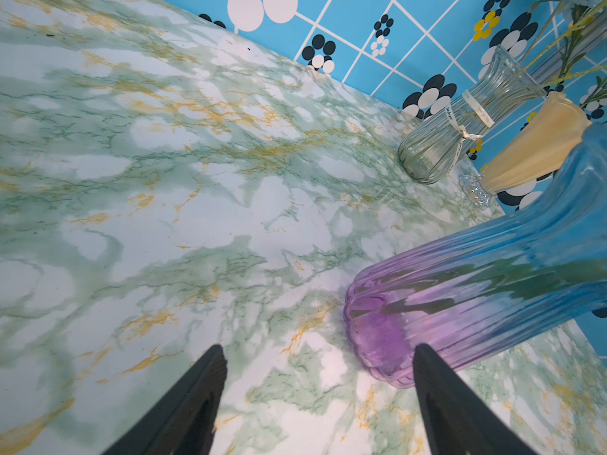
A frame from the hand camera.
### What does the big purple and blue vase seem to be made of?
It seems to be made of tinted, see-through glass.

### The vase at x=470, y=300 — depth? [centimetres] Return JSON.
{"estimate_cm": 15.9}

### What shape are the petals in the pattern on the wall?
Round or oval

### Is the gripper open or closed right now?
It is open.

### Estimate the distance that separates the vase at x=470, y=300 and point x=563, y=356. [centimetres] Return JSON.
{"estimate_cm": 48.7}

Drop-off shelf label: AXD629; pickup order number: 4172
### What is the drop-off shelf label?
The drop-off shelf label is AXD629.

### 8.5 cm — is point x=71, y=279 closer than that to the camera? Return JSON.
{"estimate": false}

